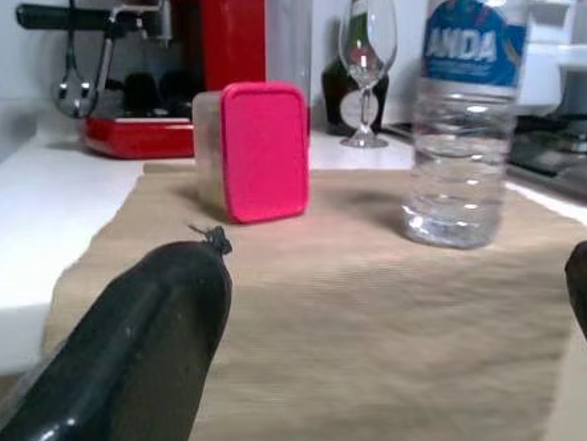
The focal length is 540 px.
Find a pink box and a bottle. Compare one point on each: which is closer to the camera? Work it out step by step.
Pink box: at (258, 153), depth ~ 35.1 cm
Bottle: at (470, 65), depth ~ 29.4 cm
Comparison: 29.4 < 35.1
Closer: bottle
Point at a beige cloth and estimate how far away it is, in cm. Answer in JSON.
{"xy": [331, 336], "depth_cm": 29.6}
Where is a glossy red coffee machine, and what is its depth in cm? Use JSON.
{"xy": [185, 4], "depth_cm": 58.4}
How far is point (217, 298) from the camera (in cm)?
9.3
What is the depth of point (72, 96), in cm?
56.9
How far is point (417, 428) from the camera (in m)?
0.334
